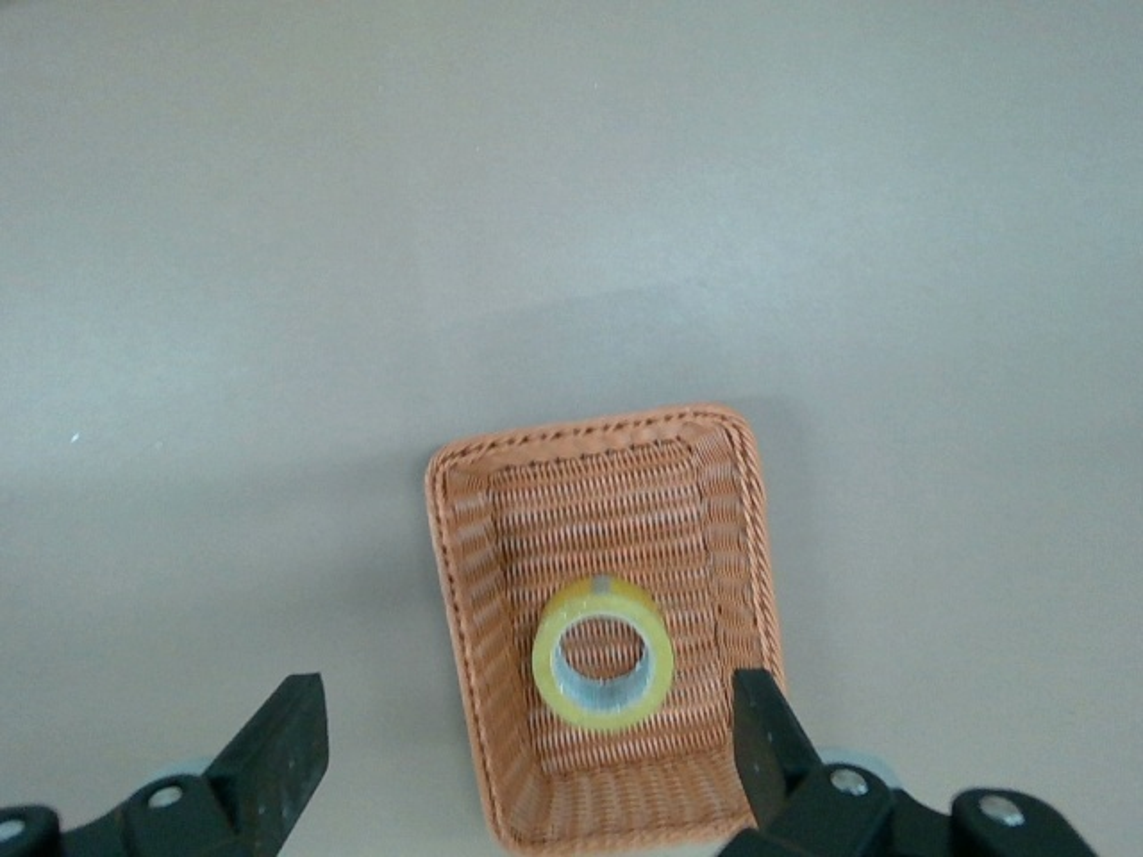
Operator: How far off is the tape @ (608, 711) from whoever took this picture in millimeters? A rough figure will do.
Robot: 549 mm
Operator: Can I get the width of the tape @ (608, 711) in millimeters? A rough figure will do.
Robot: 112 mm
